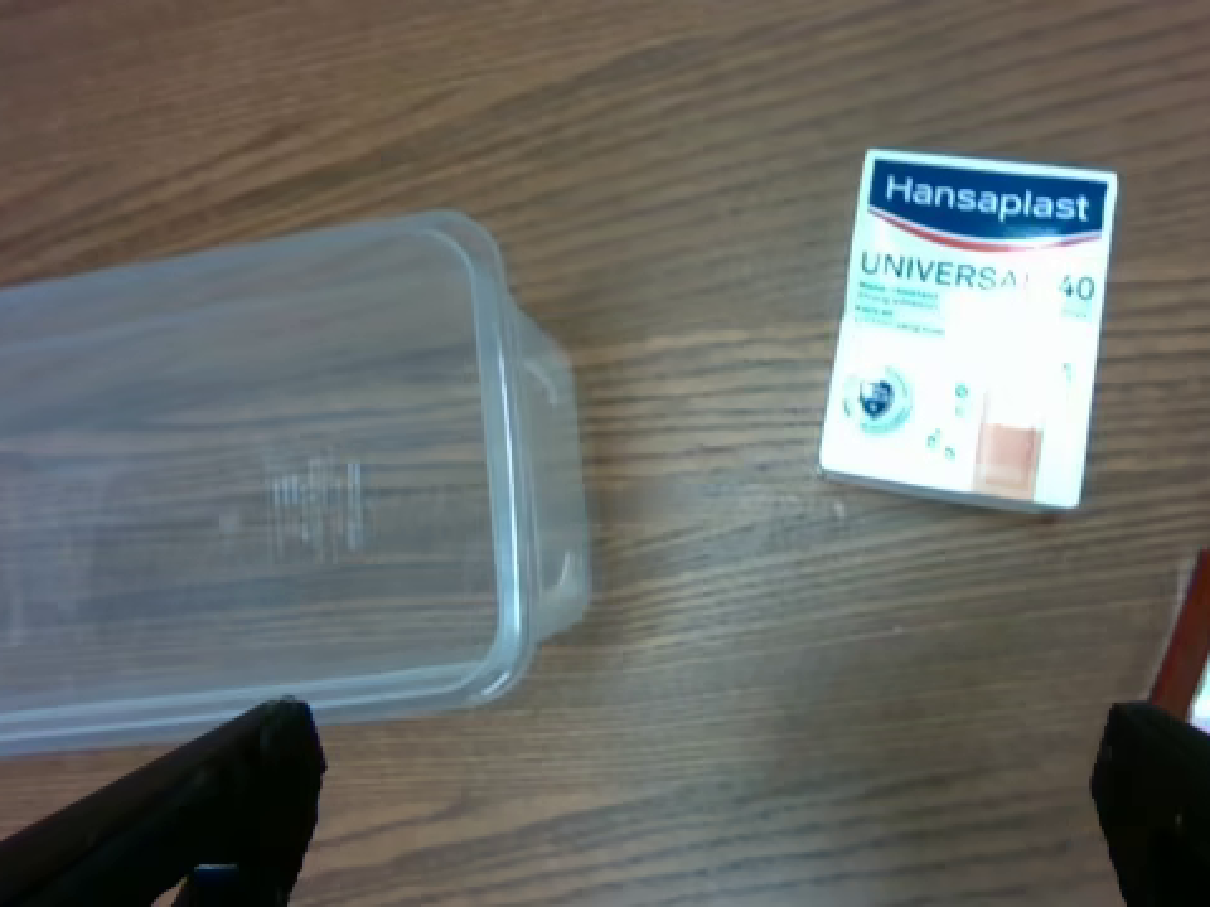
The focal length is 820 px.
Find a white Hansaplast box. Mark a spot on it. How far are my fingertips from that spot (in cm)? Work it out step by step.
Where the fingertips would meet: pixel (694, 750), depth ≈ 9.5 cm
White Hansaplast box: pixel (974, 293), depth ≈ 25.9 cm
Ahead = object depth - fingertip depth = 25.9 - 9.5 = 16.4 cm
Right of the fingertips ≈ 8.8 cm
Down from the fingertips ≈ -8.4 cm
Distance = √(ahead² + right² + down²) = √(16.4² + 8.8² + (-8.4)²) = 20.4 cm
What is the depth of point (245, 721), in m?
0.08
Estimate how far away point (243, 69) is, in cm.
35.6
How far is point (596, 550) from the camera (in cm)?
30.5
